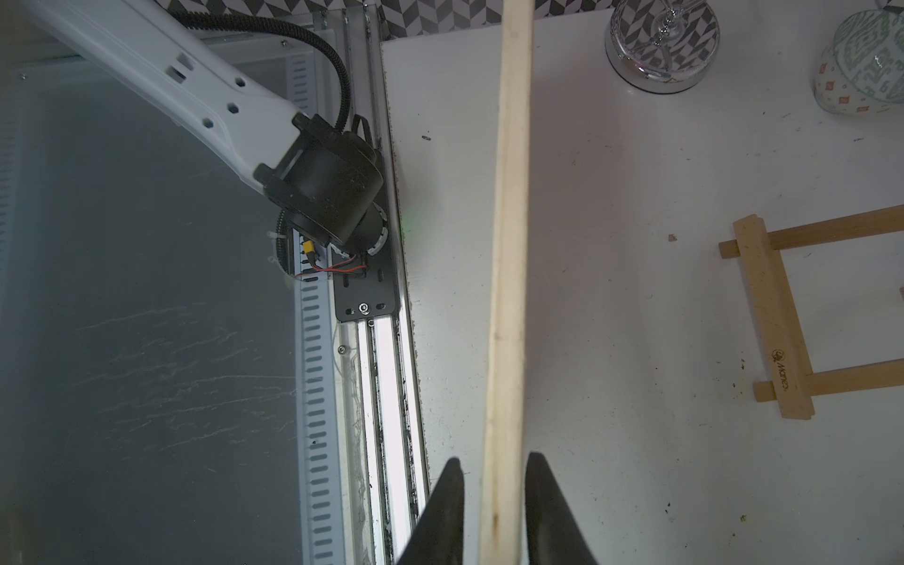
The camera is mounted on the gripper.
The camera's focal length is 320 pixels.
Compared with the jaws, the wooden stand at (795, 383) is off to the right.
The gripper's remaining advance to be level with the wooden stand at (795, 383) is 17 cm.
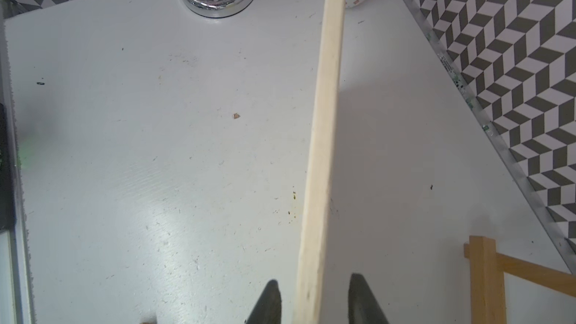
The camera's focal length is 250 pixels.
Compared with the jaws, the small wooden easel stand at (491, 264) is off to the right.
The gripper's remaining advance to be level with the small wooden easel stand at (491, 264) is 16 cm.
